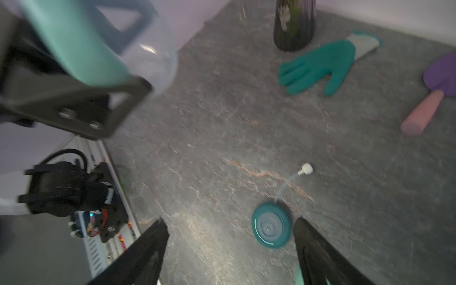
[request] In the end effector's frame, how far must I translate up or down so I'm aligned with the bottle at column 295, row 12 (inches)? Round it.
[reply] up 6 in
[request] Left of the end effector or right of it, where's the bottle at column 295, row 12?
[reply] right
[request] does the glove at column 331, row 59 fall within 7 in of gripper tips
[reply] no
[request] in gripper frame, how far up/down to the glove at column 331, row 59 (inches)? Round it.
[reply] up 3 in
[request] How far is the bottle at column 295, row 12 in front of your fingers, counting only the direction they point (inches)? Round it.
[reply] 15 in
